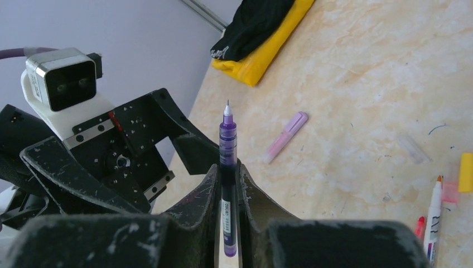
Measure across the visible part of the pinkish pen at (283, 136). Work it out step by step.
Physical size ≈ 11.9 cm
Endpoints: (264, 160), (305, 112)
Apparent size = √((305 - 264)² + (160 - 112)²) = 63 px
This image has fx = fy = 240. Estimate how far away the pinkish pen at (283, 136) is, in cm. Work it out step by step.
Depth = focal length · physical size / apparent size = 240 · 11.9 / 63 = 45.3 cm
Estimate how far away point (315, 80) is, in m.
0.46
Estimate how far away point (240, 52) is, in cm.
53.5
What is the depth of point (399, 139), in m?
0.31
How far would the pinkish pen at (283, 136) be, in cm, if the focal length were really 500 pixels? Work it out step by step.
Depth = focal length · physical size / apparent size = 500 · 11.9 / 63 = 94.4 cm
